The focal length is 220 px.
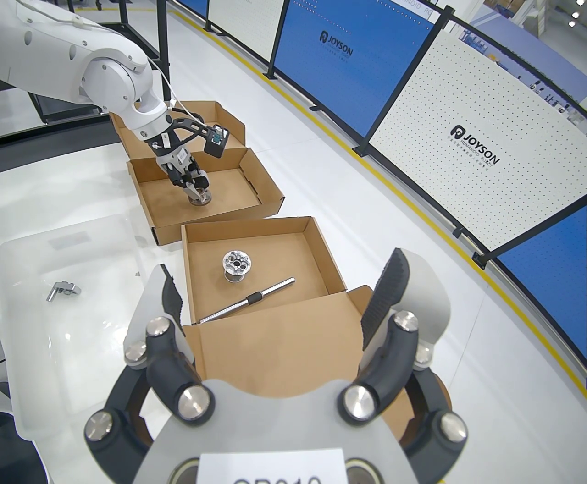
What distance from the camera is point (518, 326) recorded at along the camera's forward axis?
135.0cm

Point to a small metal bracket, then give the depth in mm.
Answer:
(63, 289), 373 mm

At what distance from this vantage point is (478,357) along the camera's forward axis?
1.132 metres

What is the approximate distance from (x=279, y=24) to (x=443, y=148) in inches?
71.74

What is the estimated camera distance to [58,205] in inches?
17.81

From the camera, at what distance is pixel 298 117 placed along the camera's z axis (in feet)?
5.907

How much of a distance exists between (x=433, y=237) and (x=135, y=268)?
65.93 inches

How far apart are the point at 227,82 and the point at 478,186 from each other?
6.646ft

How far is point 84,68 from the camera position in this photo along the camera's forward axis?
28.3 centimetres

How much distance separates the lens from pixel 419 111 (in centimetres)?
156.2

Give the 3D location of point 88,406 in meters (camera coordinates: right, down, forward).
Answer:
(-0.291, 0.251, 0.309)

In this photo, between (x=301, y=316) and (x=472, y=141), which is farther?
(x=472, y=141)

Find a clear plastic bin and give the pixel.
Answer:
(27,257)

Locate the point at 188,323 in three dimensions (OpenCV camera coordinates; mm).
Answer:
(-180, 160, 406)

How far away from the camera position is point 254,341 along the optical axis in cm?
36.1

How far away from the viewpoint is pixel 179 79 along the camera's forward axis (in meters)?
1.513

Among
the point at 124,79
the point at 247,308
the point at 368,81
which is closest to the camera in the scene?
the point at 124,79

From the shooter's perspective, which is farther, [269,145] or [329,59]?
[329,59]

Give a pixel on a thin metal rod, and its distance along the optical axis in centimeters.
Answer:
(250,299), 45.3 centimeters

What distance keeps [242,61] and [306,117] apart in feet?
3.100
